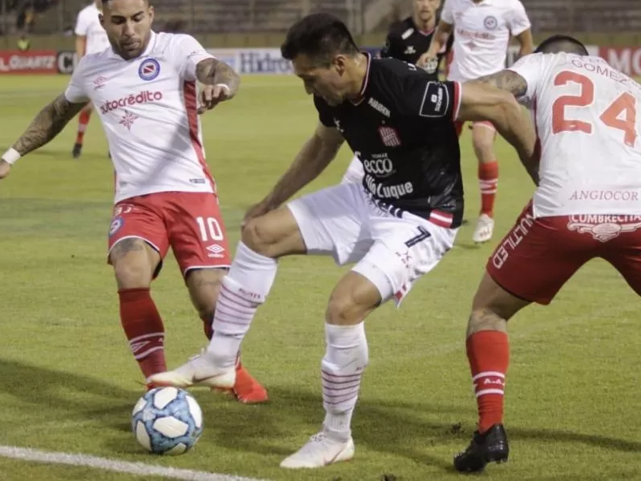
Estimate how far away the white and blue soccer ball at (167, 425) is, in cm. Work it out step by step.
Edges: (131, 421), (203, 421)
Real size ≈ 30.6 cm
Size in the image = 203 − 131 = 72 px
Focal length ≈ 1400 px
Depth = focal length × real size ÷ size in the image = 1400 × 30.6 ÷ 72 = 595.0 cm
